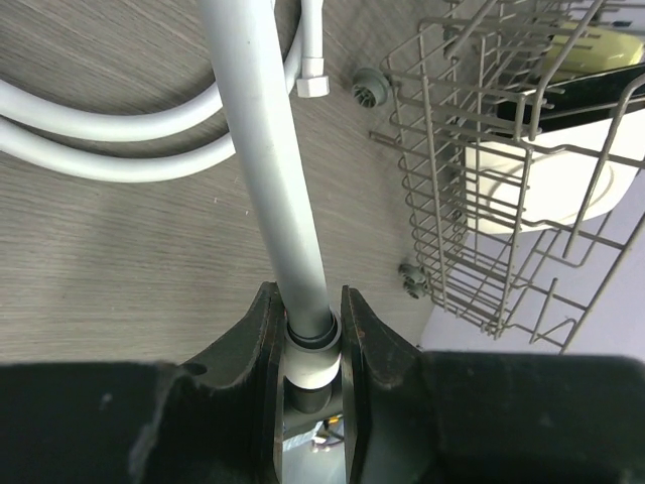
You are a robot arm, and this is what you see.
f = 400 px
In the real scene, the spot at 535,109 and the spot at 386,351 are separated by 8.9 in, point to point.
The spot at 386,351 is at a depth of 3.3 in.
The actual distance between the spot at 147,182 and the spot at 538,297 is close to 29.7 in.
